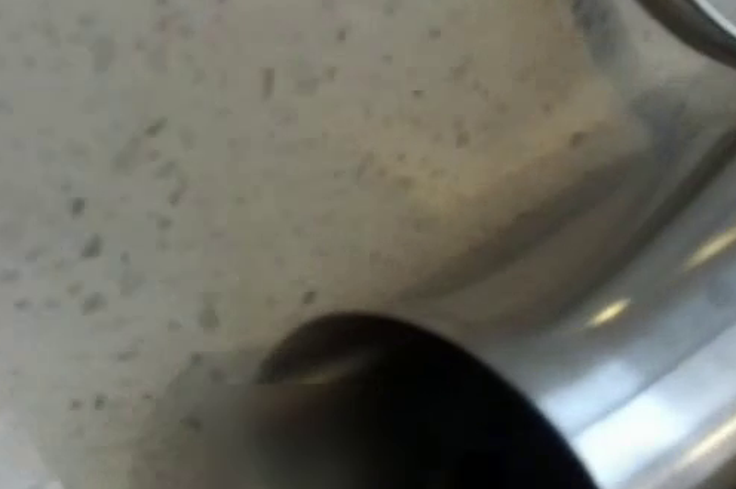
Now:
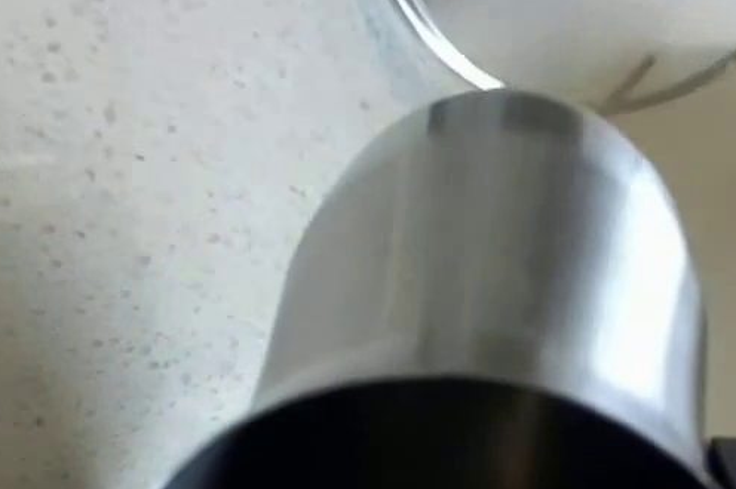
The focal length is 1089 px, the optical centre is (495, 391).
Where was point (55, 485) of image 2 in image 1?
out of view
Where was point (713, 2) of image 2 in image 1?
out of view
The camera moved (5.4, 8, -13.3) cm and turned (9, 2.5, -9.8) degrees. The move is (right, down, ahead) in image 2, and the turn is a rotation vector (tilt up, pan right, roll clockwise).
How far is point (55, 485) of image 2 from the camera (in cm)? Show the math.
Match in image 1: out of view, so can't triangulate
Depth by eye ≈ 32.2 cm
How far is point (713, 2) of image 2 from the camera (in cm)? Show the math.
Match in image 1: out of view, so can't triangulate
Depth by eye ≈ 39.5 cm
